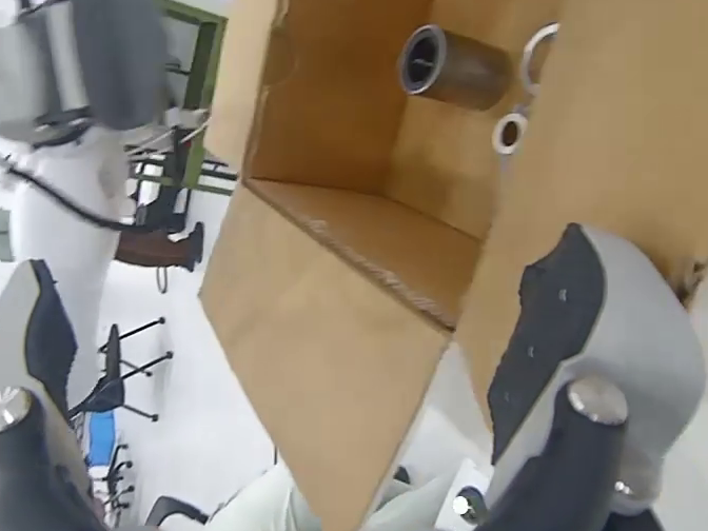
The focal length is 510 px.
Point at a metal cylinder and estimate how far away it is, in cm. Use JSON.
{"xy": [451, 67], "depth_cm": 36.3}
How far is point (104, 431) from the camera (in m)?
4.086
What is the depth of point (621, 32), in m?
0.142
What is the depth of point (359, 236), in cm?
34.0
